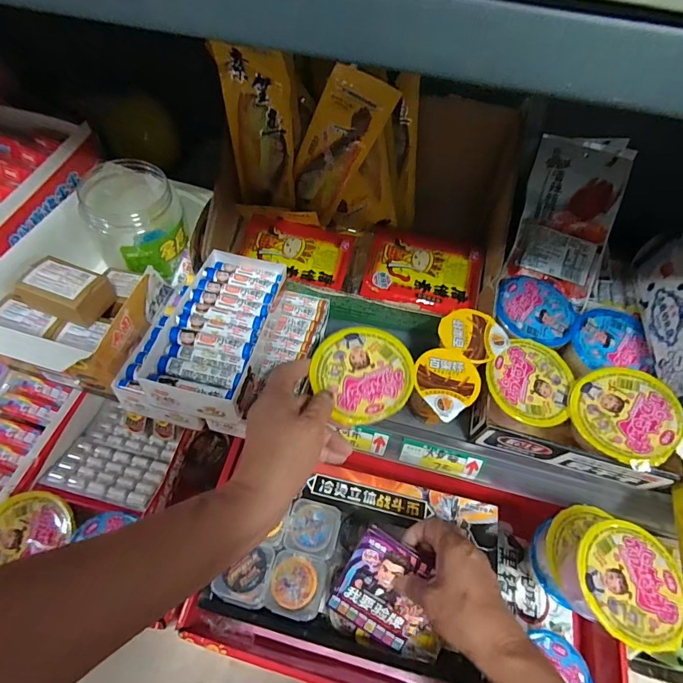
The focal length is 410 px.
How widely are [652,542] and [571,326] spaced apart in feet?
0.716

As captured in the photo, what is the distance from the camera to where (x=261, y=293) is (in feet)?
1.346

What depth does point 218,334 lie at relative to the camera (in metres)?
0.373

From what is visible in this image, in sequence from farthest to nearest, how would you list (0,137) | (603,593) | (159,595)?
(0,137)
(603,593)
(159,595)

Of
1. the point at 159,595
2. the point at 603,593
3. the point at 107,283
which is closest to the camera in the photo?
the point at 159,595

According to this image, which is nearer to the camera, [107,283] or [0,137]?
[107,283]

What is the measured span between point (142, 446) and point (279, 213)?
343 millimetres

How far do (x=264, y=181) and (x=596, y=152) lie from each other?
1.333 feet

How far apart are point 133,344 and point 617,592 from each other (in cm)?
48.2

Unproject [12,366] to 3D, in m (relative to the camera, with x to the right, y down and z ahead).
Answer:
(-0.424, 0.033, 0.530)

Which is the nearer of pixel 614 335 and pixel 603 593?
pixel 603 593

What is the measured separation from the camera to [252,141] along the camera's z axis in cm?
48.1

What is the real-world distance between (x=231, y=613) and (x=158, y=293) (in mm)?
343

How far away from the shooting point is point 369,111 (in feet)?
1.459

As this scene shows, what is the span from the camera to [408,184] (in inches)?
21.58

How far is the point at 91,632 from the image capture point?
0.739 feet

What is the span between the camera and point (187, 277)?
1.600 feet

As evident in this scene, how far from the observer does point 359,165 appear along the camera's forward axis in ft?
1.638

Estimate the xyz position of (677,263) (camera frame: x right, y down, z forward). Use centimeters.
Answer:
(36.3, -8.4, 44.6)

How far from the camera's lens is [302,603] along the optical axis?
1.373 ft

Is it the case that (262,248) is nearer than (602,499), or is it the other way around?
(602,499)

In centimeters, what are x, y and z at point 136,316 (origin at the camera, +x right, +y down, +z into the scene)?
(-19.7, -2.4, 39.6)

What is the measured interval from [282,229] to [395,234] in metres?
0.152
